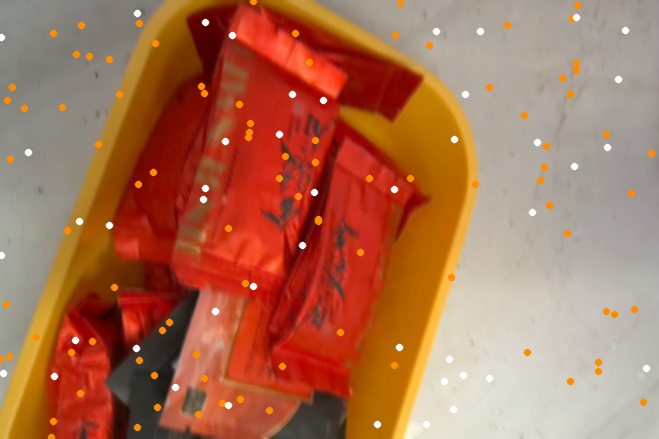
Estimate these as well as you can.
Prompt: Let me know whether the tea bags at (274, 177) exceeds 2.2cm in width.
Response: yes

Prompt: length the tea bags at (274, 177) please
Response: 10.5cm

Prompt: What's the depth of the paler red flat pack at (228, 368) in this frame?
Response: 18.9cm

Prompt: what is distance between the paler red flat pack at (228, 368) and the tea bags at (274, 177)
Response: 7.8cm

